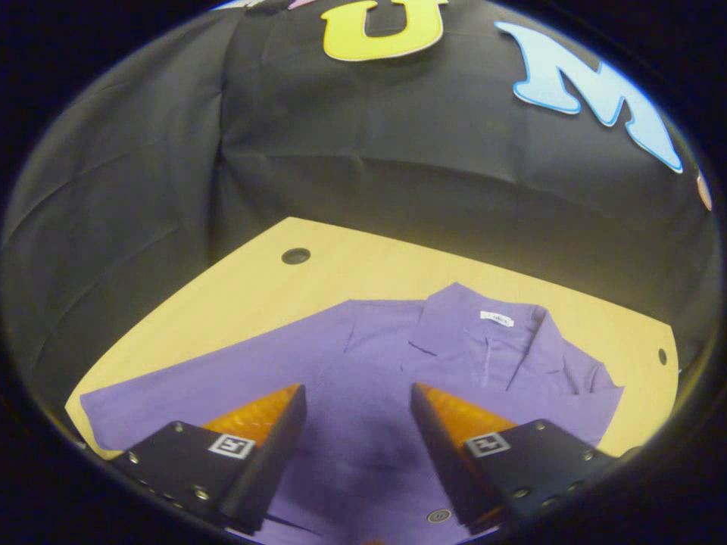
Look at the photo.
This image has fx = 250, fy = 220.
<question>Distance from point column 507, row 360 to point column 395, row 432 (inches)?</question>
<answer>about 6.4 in</answer>
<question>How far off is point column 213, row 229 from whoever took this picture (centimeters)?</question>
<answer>about 74.0 cm</answer>
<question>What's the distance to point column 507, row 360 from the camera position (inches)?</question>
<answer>about 9.3 in</answer>
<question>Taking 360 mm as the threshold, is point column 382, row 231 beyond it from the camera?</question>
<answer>yes</answer>
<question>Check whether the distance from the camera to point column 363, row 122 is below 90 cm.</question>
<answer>yes</answer>
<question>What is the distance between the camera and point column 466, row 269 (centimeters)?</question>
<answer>about 40.1 cm</answer>
